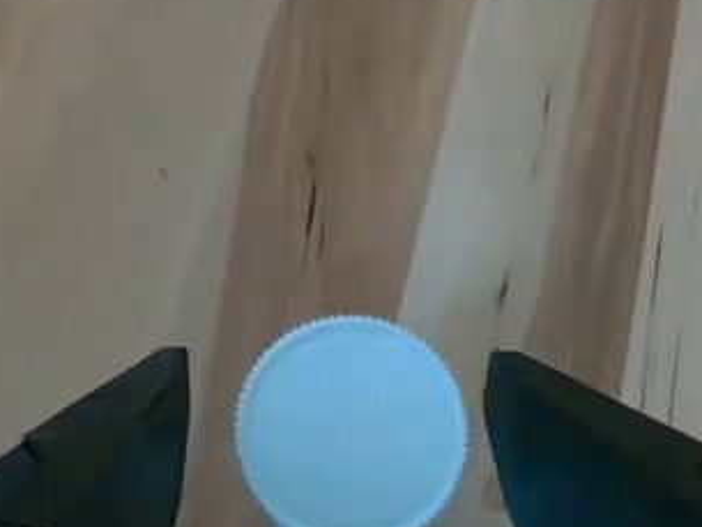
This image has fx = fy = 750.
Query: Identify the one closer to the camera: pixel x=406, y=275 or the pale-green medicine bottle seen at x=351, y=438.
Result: The pale-green medicine bottle seen at x=351, y=438 is nearer.
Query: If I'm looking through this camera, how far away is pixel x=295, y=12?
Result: Approximately 17.3 centimetres.
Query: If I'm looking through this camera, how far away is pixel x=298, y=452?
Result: About 8.4 centimetres.
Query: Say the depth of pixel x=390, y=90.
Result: It's 16.7 centimetres away.
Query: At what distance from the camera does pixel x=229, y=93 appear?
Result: Close to 16.7 centimetres.
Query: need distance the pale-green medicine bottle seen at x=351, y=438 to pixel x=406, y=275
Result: ~7.3 centimetres
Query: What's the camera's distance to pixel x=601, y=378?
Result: Pixel x=601, y=378 sits about 14.8 centimetres away.
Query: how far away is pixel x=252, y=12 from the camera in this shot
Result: Roughly 17.3 centimetres.
